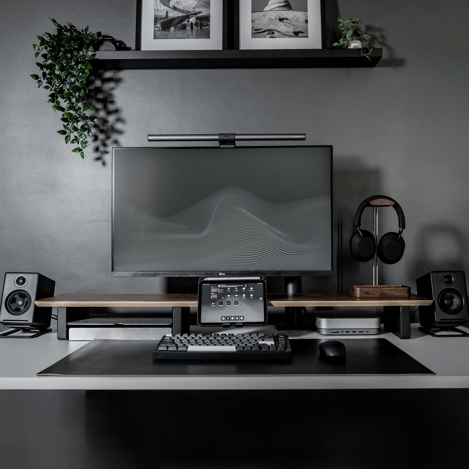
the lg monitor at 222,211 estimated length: 2 ft
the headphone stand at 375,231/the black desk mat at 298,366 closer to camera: the black desk mat
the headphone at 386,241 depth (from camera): 5 ft
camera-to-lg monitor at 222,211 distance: 5 ft
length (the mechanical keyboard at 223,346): 1 ft
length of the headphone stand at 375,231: 1 ft
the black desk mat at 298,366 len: 3 ft
